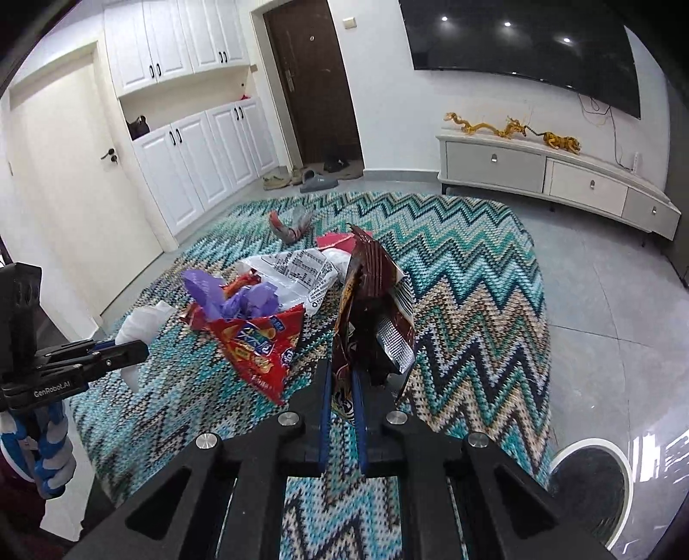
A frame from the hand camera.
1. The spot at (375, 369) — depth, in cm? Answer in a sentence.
From the lens, the spot at (375, 369) is about 11.0 centimetres away.
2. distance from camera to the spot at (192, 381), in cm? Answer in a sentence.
The spot at (192, 381) lies at roughly 23.2 centimetres from the camera.
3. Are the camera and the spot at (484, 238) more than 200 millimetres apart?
yes
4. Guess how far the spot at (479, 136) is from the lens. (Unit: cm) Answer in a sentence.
Relative to the camera, the spot at (479, 136) sits at a depth of 109.6 centimetres.
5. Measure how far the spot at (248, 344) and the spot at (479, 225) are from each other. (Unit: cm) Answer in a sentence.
The direct distance between the spot at (248, 344) and the spot at (479, 225) works out to 33.3 centimetres.
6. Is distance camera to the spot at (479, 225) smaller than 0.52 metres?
yes
